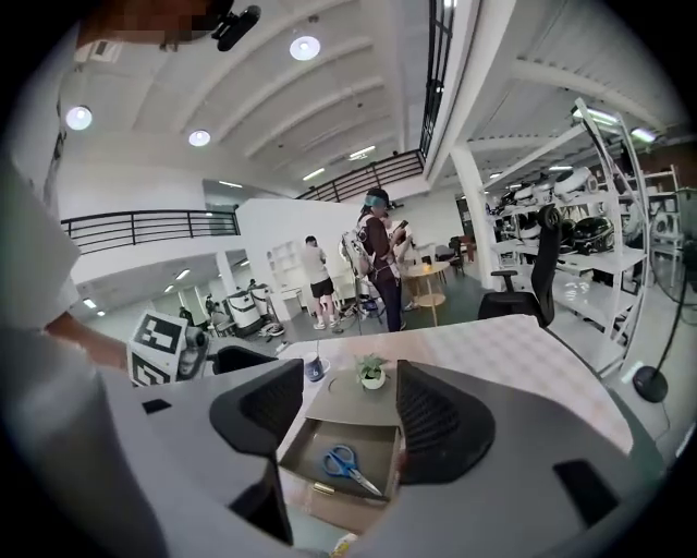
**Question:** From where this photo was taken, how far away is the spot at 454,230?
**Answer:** around 4.766 m

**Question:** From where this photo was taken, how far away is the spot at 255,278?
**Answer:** around 4.459 m

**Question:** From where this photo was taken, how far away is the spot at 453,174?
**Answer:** around 3.679 m

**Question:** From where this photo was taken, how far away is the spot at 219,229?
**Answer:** around 3.939 m

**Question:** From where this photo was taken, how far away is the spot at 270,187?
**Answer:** around 5.992 m

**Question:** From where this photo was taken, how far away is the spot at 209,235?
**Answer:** around 3.535 m

